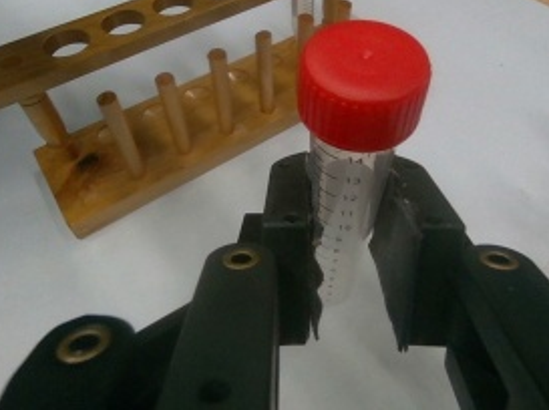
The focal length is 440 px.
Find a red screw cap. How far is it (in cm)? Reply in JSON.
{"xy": [364, 69], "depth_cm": 5.3}
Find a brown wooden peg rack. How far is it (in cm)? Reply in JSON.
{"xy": [115, 163], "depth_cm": 26.0}
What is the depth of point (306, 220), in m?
0.075
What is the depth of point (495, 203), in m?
0.263
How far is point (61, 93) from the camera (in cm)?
32.1
